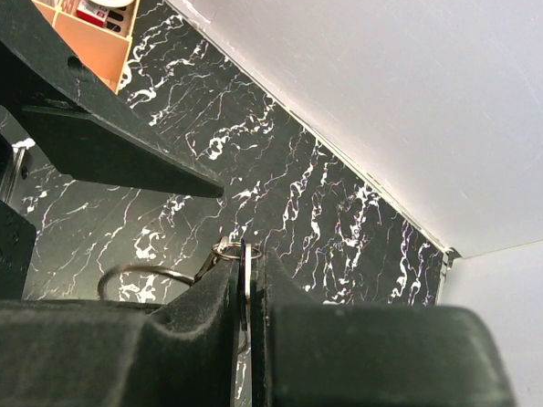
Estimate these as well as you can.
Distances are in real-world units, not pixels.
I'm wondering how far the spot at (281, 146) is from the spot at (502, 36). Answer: 36.3 centimeters
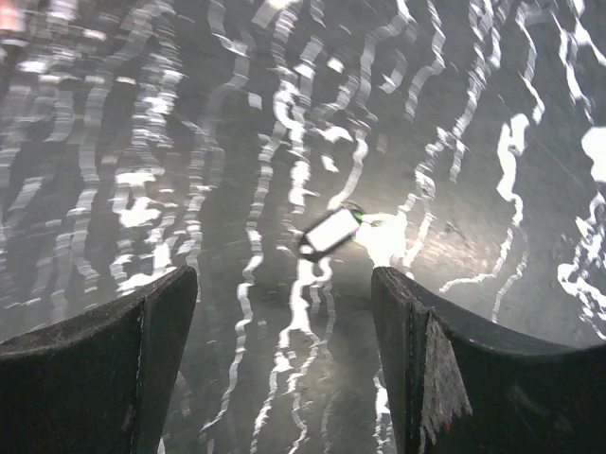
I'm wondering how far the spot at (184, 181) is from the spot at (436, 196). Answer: 16.8 centimeters
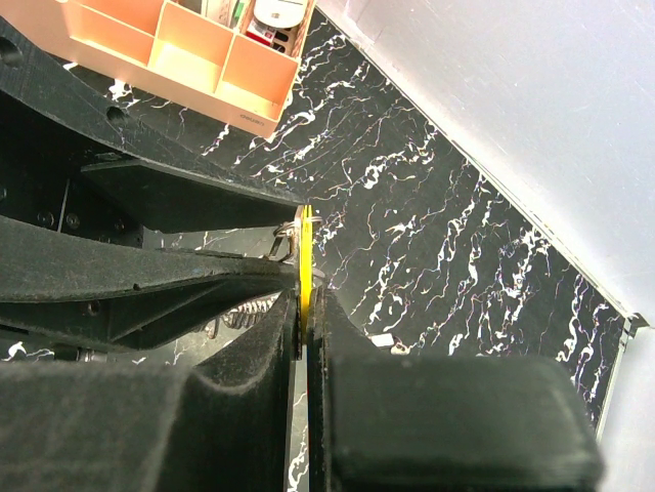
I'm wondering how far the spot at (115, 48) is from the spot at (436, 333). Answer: 54.8 centimeters
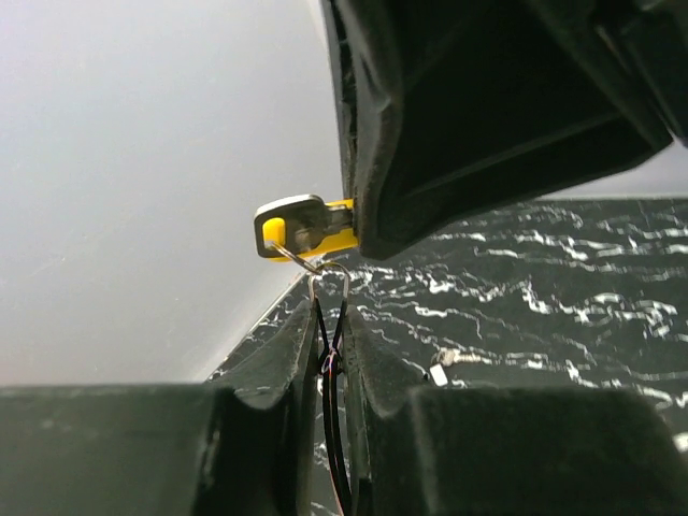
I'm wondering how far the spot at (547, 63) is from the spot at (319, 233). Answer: 7.1 centimeters
